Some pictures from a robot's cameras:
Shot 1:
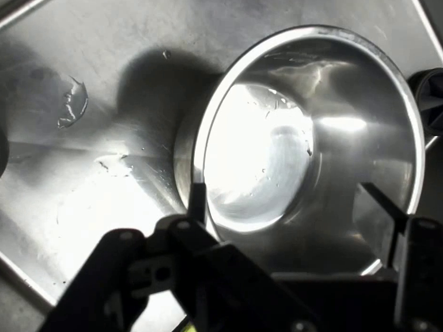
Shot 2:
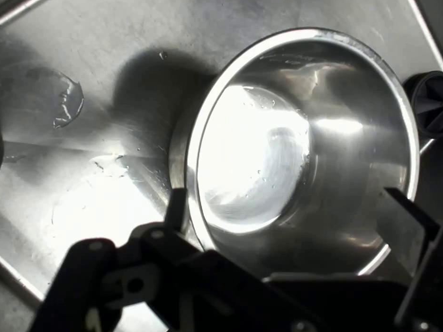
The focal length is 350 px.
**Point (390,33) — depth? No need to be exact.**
42 cm

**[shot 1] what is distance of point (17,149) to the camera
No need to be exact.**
29 cm

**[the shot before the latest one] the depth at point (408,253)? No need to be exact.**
10 cm

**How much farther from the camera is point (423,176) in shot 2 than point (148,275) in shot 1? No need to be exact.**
31 cm

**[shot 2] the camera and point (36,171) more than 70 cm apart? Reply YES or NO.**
NO

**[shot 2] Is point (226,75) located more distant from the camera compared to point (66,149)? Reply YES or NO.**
NO

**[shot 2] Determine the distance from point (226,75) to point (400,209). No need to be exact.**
11 cm

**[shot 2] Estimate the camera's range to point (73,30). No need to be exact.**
30 cm

